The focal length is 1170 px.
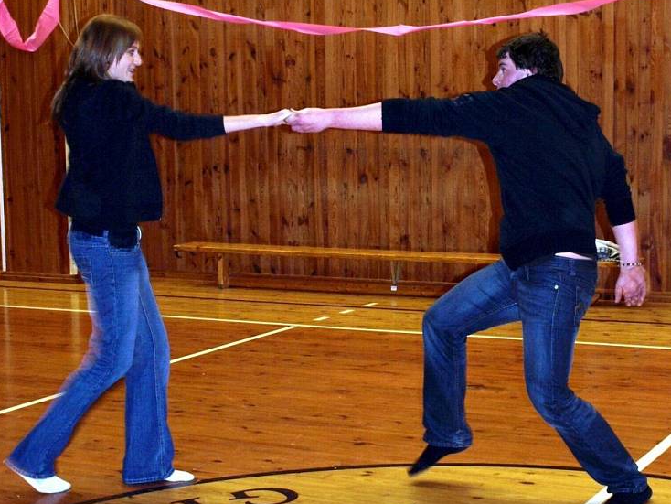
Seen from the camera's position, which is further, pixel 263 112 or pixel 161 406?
pixel 263 112

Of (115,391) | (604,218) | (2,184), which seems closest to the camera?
(115,391)

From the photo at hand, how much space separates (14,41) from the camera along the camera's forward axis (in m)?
8.05

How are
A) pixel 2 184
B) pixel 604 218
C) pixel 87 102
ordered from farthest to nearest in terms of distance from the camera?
pixel 2 184
pixel 604 218
pixel 87 102

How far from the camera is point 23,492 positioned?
408 cm

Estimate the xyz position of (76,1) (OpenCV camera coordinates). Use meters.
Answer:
(-2.19, -2.12, 9.91)

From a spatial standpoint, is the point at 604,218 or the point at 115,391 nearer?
the point at 115,391

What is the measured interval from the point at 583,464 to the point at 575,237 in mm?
724

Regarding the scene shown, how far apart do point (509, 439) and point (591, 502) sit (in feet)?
3.02

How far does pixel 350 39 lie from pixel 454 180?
1.42 metres

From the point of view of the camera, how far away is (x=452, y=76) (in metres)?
8.98

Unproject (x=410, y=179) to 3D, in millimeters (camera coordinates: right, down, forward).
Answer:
(589, -571, 9259)

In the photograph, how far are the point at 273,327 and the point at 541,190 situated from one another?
4425mm

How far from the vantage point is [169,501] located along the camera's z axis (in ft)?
12.8

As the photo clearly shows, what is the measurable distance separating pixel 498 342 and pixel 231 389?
189 cm

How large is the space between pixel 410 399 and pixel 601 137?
7.36ft

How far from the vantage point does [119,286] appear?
3841 mm

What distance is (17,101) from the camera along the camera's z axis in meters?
10.3

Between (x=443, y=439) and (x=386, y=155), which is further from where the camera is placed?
(x=386, y=155)

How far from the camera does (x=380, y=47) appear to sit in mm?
9210

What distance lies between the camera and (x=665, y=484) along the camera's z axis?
404cm

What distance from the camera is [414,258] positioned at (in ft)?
28.7

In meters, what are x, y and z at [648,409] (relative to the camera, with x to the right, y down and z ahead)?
(1.41, 0.71, 5.26)
